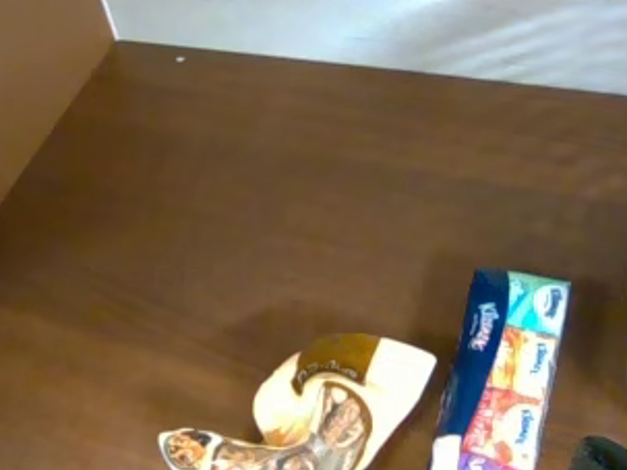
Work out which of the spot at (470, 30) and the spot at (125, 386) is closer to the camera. spot at (125, 386)
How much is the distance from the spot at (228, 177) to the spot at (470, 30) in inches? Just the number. 11.9
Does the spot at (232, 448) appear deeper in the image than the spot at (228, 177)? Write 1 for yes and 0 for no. 0
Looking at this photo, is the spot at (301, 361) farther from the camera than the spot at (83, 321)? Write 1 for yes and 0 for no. 0
